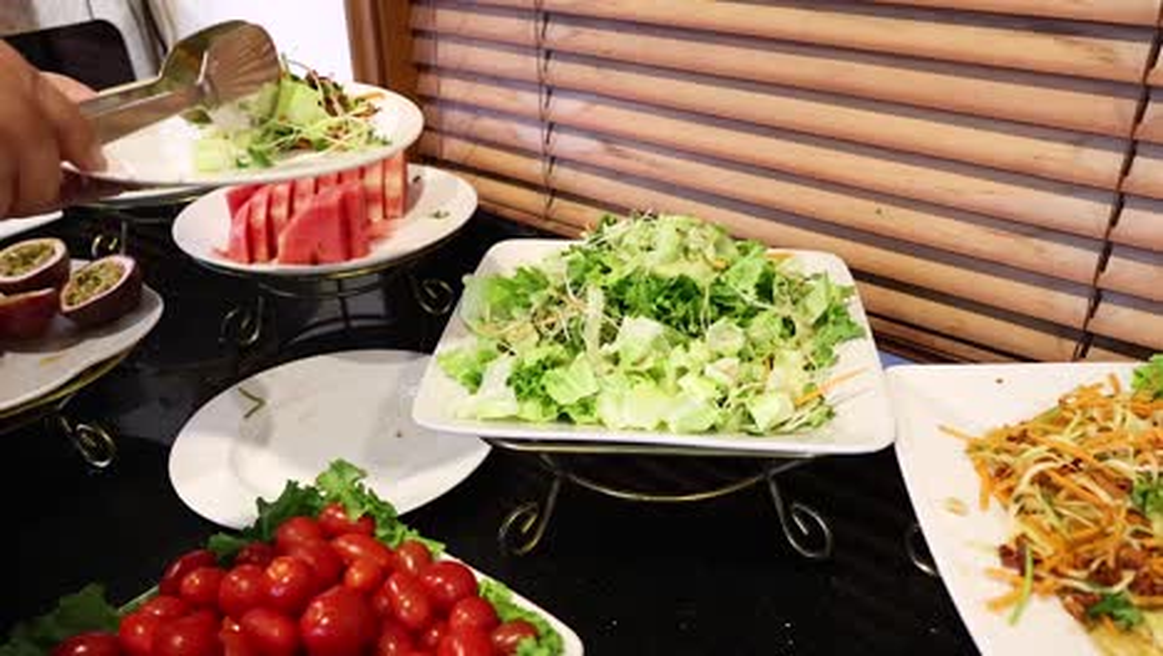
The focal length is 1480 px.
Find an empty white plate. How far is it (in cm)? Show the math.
Position in the image: (316, 436)
Edges: (170, 453), (488, 446)
Size in pixels = sqrt((488 - 170)^2 + (453 - 446)^2) = 318 px
Actual size ≈ 21.1 cm
Depth = focal length * actual size / size in pixels = 1480 * 21.1 / 318 = 98.2 cm
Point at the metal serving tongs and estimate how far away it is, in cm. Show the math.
Position in the image: (190, 80)
Edges: (93, 123), (272, 43)
Size in pixels = sqrt((272 - 93)^2 + (123 - 43)^2) = 196 px
Actual size ≈ 11.8 cm
Depth = focal length * actual size / size in pixels = 1480 * 11.8 / 196 = 89.1 cm
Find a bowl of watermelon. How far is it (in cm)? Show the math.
Position in the image: (326, 219)
Edges: (175, 239), (475, 202)
Size in pixels = sqrt((475 - 175)^2 + (239 - 202)^2) = 302 px
Actual size ≈ 21.9 cm
Depth = focal length * actual size / size in pixels = 1480 * 21.9 / 302 = 107.3 cm
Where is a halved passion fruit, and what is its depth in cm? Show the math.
Position in the image: (103, 291)
Edges: (60, 311), (140, 272)
Size in pixels = sqrt((140 - 60)^2 + (311 - 272)^2) = 89 px
Actual size ≈ 6.1 cm
Depth = focal length * actual size / size in pixels = 1480 * 6.1 / 89 = 101.4 cm
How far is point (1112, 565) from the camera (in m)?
0.77
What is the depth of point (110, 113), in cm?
82.1
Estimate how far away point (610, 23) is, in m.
1.07
